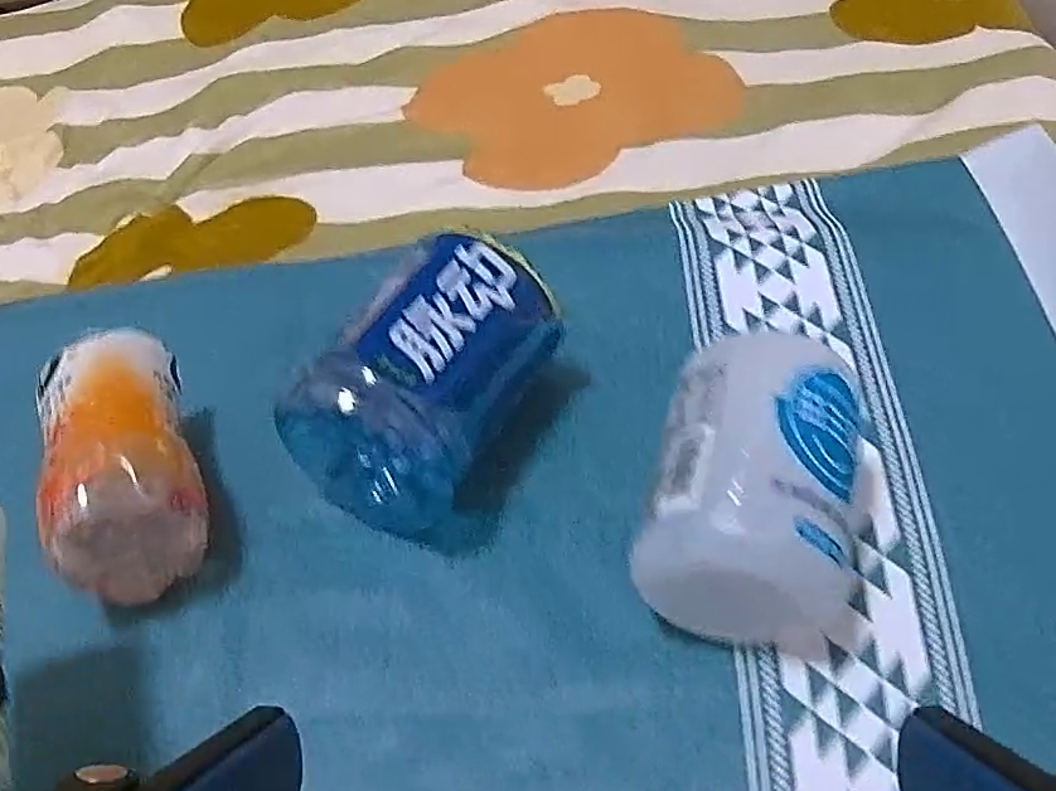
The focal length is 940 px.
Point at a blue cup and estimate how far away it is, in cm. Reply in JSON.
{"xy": [422, 396], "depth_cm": 27.2}
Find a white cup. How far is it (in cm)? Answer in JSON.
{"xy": [750, 490], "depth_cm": 23.7}
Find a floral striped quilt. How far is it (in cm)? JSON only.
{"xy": [454, 37], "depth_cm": 83.8}
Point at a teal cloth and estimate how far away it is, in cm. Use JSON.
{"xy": [529, 729], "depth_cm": 26.8}
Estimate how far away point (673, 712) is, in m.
0.267
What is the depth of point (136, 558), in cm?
27.8
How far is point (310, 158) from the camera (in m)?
0.752
